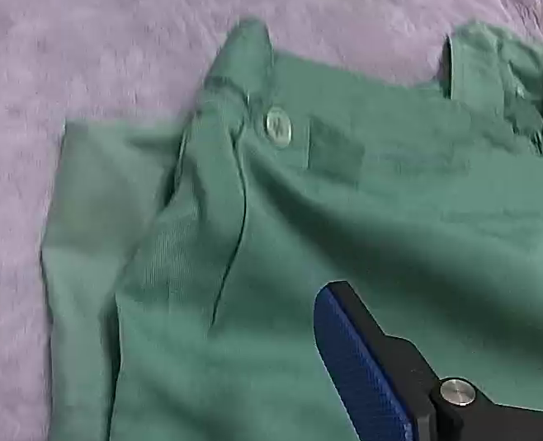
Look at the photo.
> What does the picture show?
A green garment with a button lies on a fuzzy, pale purple surface, with a black and blue gripper finger reaching in from the bottom right.
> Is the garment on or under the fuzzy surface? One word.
On
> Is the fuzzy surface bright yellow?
No, the fuzzy surface is a pale greyish purple.
> Looking at this photo, would you say pixel (518, 53) is nearer to the camera than pixel (337, 251)? Write 1 for yes and 0 for no.
0
